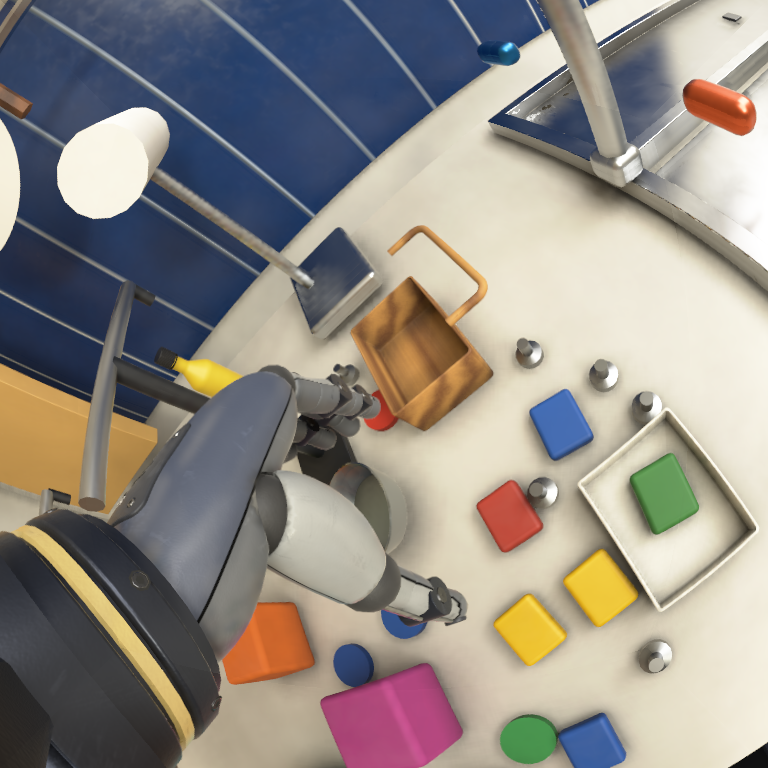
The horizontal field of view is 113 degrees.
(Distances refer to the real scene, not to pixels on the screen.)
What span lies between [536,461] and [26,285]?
989 millimetres

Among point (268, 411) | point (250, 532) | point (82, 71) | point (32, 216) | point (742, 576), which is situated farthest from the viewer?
point (32, 216)

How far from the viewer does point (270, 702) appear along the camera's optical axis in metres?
0.39

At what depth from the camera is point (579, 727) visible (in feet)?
0.65

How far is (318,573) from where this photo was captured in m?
0.10

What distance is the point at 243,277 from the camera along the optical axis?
814 mm

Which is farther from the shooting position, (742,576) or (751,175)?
(751,175)

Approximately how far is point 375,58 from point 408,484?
2.470ft

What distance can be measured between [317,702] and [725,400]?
53.7 cm

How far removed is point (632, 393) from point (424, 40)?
754 millimetres

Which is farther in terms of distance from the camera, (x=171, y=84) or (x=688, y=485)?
(x=171, y=84)

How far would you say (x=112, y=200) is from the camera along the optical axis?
0.30 meters

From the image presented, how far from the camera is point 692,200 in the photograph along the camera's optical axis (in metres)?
0.28

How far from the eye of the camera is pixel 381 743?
226 millimetres

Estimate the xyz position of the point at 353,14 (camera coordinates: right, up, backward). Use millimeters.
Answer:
(-56, 680, -487)

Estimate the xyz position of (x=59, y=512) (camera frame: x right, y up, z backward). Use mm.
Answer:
(-65, -26, -56)

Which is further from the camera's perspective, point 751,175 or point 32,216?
point 32,216

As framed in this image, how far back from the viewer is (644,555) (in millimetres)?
243

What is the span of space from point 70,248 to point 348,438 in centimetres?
69.8

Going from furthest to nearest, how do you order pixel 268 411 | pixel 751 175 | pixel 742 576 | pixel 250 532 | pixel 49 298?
1. pixel 49 298
2. pixel 751 175
3. pixel 742 576
4. pixel 268 411
5. pixel 250 532

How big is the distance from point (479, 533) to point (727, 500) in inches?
8.94

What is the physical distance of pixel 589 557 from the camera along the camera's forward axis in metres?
0.26

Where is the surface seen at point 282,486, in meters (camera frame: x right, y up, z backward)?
(-0.027, -0.027, -0.098)
